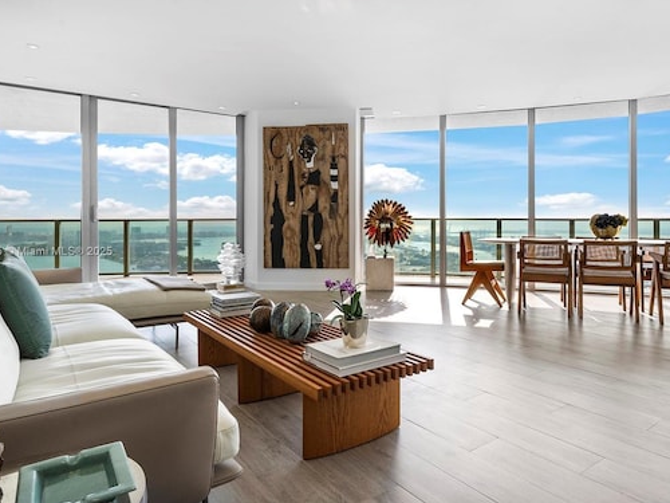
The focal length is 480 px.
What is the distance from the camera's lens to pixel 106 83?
5.76m

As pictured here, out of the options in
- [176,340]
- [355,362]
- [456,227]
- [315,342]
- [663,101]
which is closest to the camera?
[355,362]

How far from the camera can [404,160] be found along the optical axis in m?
8.17

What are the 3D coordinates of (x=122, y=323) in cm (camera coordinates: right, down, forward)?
(-116, 40, 272)

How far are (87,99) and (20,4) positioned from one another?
108 inches

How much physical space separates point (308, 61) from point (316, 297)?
2.93m

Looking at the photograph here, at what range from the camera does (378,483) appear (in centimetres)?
183

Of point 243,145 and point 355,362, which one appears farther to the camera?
point 243,145

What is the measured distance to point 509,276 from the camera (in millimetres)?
5521

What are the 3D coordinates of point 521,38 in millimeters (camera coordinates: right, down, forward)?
(1647, -1875, 4091)

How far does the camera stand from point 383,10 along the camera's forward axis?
3.63 meters

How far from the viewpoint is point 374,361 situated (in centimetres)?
205

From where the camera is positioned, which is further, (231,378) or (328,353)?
(231,378)

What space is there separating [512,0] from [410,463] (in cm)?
325

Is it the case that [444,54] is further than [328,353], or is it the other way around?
[444,54]

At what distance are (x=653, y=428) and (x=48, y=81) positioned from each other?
6560 mm

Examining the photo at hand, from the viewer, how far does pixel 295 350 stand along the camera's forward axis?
92.4 inches

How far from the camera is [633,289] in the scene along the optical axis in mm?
4609

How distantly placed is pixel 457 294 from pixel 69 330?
496cm

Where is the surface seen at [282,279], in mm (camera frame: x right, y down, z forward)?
(-770, 417, 7135)

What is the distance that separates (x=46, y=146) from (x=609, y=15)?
20.9 ft

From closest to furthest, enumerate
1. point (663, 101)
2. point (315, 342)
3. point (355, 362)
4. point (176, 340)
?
1. point (355, 362)
2. point (315, 342)
3. point (176, 340)
4. point (663, 101)

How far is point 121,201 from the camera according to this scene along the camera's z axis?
6.76 m
